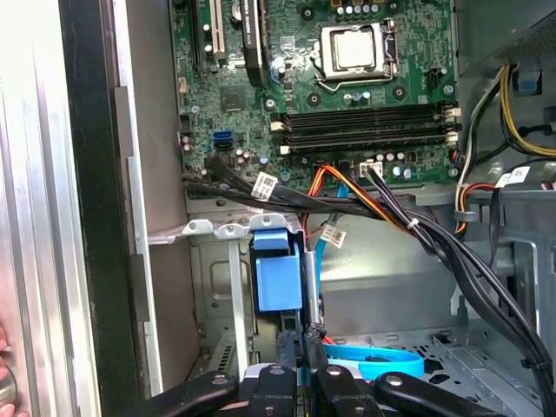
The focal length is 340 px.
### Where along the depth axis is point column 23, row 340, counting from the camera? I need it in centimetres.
33.1 cm

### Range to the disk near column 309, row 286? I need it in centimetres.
18.0 cm

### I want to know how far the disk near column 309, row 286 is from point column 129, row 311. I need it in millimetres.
88 mm

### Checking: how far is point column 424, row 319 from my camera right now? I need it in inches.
13.0 in

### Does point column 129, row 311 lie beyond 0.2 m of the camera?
nope

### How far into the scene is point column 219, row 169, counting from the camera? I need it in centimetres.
25.2 cm

